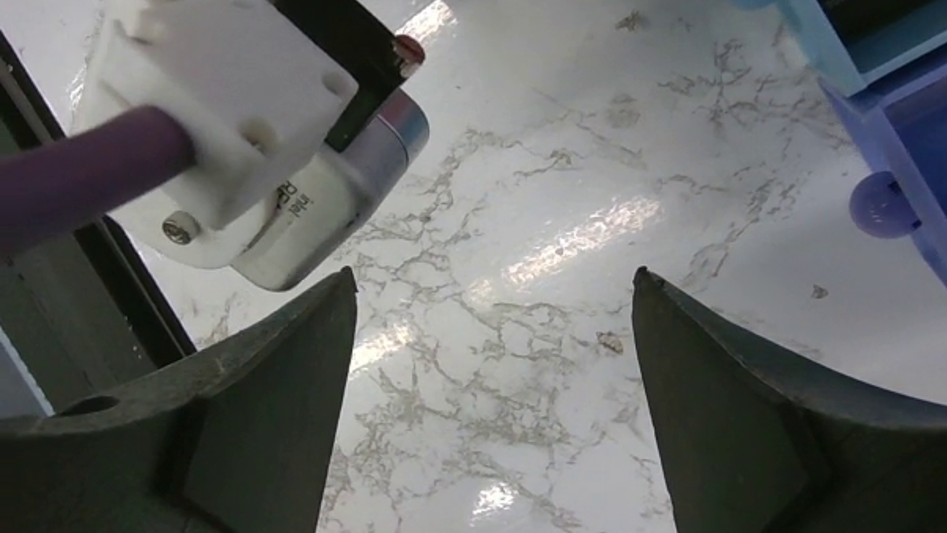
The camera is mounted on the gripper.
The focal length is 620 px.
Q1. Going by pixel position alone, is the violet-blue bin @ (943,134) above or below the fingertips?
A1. above

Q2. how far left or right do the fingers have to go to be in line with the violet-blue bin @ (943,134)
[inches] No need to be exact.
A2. 6 inches to the right

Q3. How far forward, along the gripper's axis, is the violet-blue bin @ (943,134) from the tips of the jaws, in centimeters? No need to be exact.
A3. around 6 centimeters

